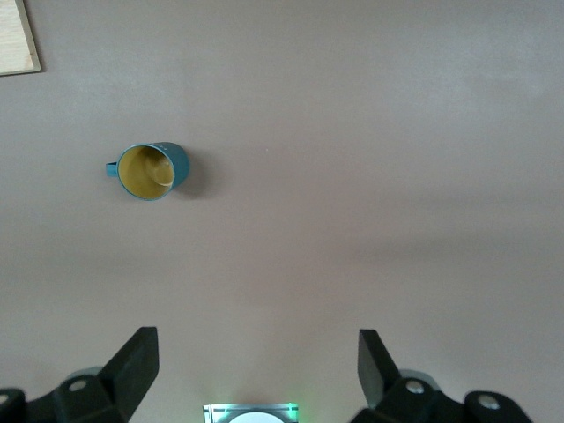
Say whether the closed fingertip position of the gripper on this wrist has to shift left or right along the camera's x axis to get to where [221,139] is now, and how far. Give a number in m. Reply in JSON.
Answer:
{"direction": "left", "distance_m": 0.093}

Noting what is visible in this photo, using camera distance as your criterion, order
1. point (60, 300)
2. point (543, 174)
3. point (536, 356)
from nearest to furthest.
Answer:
point (543, 174) < point (60, 300) < point (536, 356)

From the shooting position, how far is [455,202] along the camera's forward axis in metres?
0.60

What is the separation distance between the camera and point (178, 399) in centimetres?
70.5

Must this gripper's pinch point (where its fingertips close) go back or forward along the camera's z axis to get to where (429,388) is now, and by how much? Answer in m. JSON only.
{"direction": "back", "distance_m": 0.060}

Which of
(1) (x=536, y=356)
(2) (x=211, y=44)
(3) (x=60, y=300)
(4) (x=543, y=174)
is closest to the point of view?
(2) (x=211, y=44)

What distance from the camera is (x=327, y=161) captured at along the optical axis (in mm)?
577

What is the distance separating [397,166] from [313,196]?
0.495 feet

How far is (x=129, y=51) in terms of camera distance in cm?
52.7

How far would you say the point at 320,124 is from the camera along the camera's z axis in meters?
0.56

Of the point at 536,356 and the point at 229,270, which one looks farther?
the point at 536,356

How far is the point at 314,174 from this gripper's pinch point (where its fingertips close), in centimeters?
44.1

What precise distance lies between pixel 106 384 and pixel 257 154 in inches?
19.13

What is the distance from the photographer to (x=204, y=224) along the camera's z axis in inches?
23.81

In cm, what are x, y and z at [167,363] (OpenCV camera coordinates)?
(-23.4, 30.3, 68.1)

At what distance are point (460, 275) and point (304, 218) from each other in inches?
12.40

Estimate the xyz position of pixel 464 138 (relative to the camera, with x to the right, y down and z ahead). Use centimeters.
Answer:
(30.3, -12.4, 56.8)

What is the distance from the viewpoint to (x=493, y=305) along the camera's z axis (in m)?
0.65

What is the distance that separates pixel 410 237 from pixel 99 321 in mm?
609

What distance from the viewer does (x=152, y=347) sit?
14.4 centimetres

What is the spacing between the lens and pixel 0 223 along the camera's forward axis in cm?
59.9

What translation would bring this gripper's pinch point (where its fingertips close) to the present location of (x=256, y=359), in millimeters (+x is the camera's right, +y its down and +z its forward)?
(-44, 233, 516)

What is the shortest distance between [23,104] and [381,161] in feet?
1.95

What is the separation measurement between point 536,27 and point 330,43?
32.0 cm

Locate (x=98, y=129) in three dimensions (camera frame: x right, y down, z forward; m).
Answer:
(-0.307, -0.138, 0.559)

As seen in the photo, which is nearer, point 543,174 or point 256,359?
point 543,174

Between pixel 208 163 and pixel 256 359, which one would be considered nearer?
pixel 208 163
